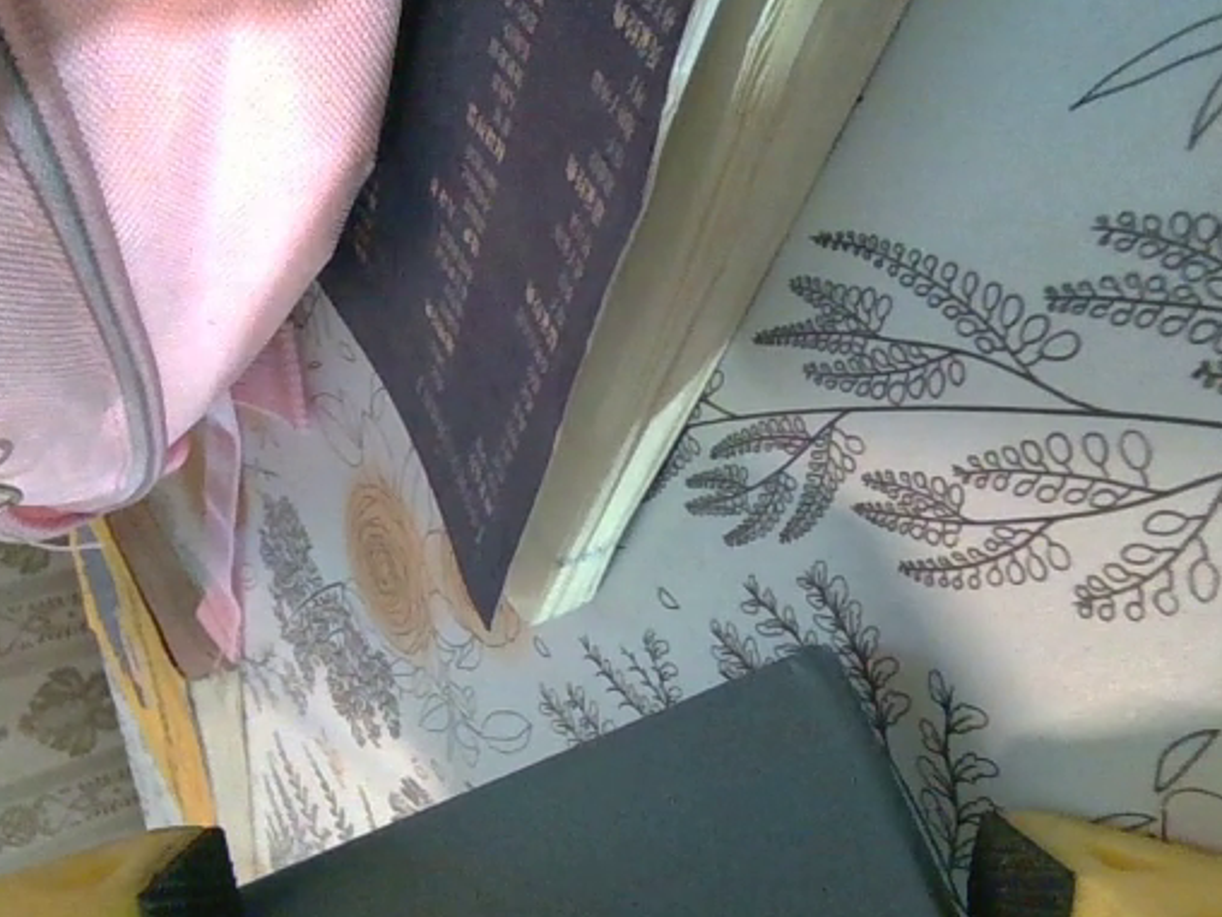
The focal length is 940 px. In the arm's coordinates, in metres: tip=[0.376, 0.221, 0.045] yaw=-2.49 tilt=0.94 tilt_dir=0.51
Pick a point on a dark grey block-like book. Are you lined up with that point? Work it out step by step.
Dark grey block-like book: pixel (629, 821)
Spot straight below the gripper: (607, 861)
Gap right in the image ≈ -0.001 m
Gap up in the image ≈ 0.002 m
Image right, in the arm's axes = (cos(yaw), sin(yaw)) = (cos(-2.49), sin(-2.49)) = (-0.795, -0.606)
Image up, in the arm's axes = (-sin(yaw), cos(yaw)) = (0.606, -0.795)
Move = gap right × image right + gap up × image up = -0.001 × (-0.795, -0.606) + 0.002 × (0.606, -0.795) = (0.002, -0.001) m
New position = tip + move = (0.376, 0.221) + (0.002, -0.001) = (0.378, 0.220) m
Distance to move = √(0.002² + (-0.001)²) = 0.002 m
Lined up (within 0.02 m)? 0.002 < 0.02, so yes
